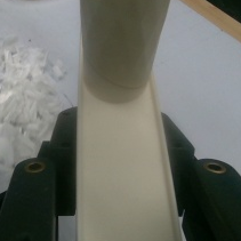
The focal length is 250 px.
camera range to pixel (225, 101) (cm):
30
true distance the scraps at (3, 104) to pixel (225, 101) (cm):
24
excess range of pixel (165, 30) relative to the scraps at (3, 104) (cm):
15
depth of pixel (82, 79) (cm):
9
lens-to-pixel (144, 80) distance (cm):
9
